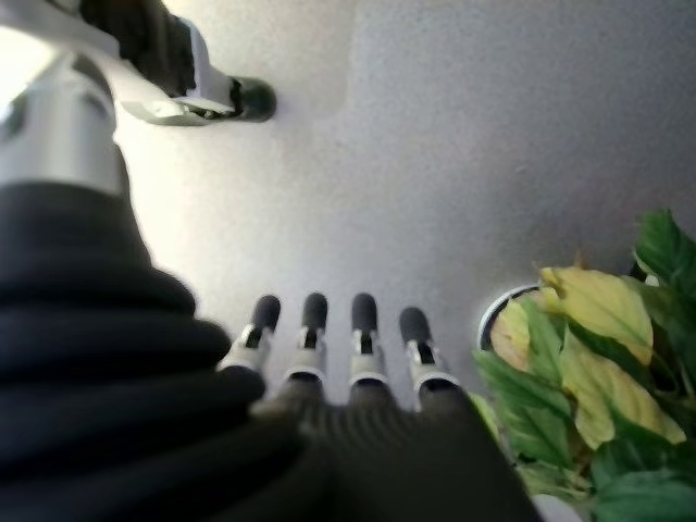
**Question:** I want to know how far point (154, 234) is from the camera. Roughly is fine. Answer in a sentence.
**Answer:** It's 46 cm away.

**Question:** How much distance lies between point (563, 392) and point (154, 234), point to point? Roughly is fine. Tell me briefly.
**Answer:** About 54 cm, straight-line.

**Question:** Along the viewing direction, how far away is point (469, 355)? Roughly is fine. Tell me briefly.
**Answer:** 63 cm.

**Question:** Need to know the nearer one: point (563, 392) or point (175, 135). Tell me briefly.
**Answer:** Closer: point (563, 392)

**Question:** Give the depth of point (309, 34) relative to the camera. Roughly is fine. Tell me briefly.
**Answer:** Roughly 40 cm.

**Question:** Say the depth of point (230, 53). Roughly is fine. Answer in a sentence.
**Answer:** Point (230, 53) sits about 39 cm away.

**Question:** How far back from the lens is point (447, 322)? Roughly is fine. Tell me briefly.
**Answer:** Roughly 59 cm.

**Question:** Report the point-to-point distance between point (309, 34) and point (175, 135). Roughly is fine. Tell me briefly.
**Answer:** Estimated: 21 cm.

